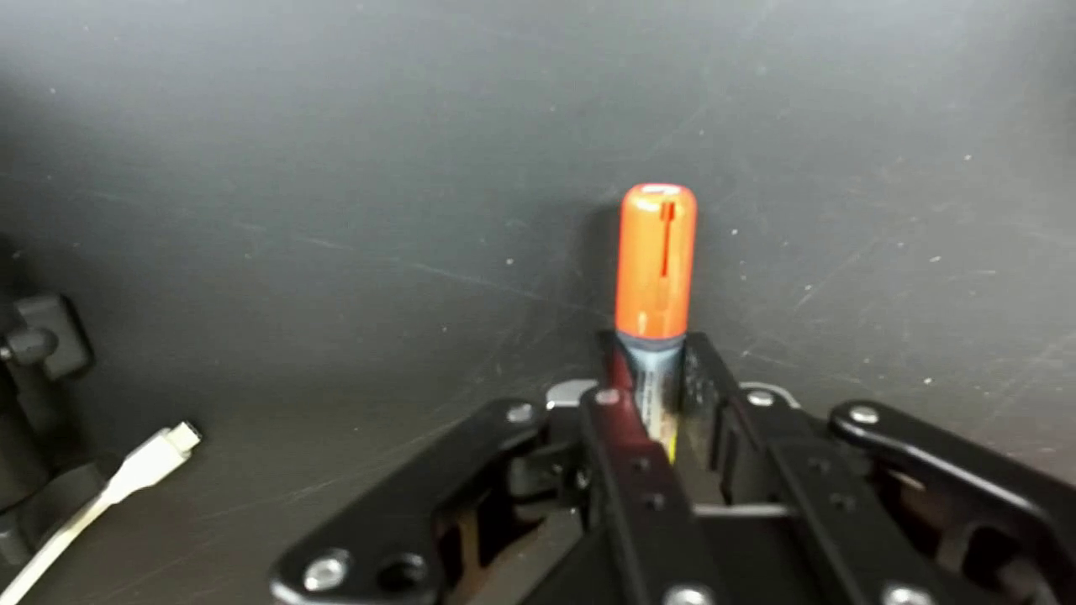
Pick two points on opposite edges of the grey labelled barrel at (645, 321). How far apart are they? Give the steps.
Physical size: about 1.9 cm
Endpoints: (615, 319), (687, 324)
Apparent size = sqrt((687 - 615)^2 + (324 - 319)^2) = 72 px
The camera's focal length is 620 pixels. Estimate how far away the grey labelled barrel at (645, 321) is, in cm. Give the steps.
Depth = focal length * physical size / apparent size = 620 * 1.9 / 72 = 16.4 cm
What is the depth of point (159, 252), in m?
0.17
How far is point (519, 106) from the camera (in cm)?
16.4
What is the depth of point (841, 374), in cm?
19.2
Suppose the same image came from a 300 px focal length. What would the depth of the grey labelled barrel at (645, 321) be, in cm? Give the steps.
Depth = focal length * physical size / apparent size = 300 * 1.9 / 72 = 7.9 cm
